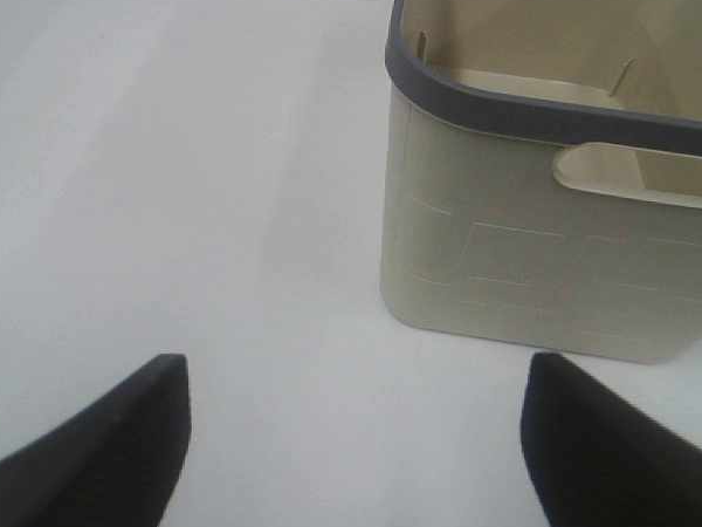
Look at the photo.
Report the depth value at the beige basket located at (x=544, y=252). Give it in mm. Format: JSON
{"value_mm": 312}
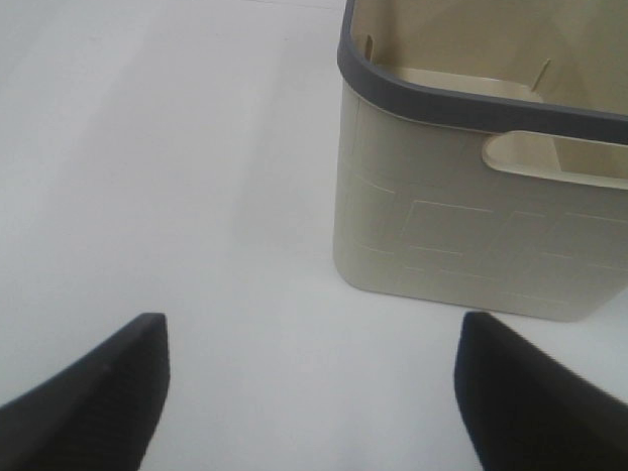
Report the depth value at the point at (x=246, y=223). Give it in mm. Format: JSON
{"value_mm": 444}
